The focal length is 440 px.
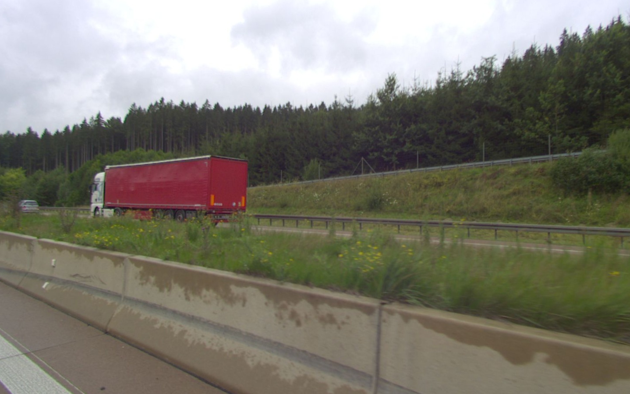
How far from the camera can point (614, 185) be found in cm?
2320

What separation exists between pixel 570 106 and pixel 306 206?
2315 centimetres

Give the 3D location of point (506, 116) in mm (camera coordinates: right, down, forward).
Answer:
(17302, -7095, 38731)

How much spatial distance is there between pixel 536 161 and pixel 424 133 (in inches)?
499

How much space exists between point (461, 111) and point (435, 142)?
3.64m

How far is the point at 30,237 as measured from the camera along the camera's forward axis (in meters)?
8.07

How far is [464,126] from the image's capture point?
131 ft

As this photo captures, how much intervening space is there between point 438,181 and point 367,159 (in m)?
13.9

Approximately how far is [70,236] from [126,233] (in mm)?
1117

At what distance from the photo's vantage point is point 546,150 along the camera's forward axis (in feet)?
118

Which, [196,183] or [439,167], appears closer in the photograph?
[196,183]

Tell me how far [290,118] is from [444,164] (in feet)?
73.9

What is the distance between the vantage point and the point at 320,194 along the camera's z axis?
122ft

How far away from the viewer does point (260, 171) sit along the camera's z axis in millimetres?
24161

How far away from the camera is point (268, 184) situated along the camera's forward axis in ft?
80.1

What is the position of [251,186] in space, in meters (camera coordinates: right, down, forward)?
(-3.37, -0.52, 23.63)

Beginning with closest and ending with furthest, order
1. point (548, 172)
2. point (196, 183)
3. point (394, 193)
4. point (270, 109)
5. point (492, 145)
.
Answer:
point (196, 183) → point (548, 172) → point (394, 193) → point (492, 145) → point (270, 109)

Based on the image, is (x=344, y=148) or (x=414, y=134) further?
(x=344, y=148)

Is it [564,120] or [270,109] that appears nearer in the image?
[564,120]

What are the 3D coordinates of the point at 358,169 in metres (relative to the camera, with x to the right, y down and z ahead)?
(4.53, -2.81, 45.46)

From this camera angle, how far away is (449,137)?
132 feet

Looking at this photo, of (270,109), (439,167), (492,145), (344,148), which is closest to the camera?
(439,167)

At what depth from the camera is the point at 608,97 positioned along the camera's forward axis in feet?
108
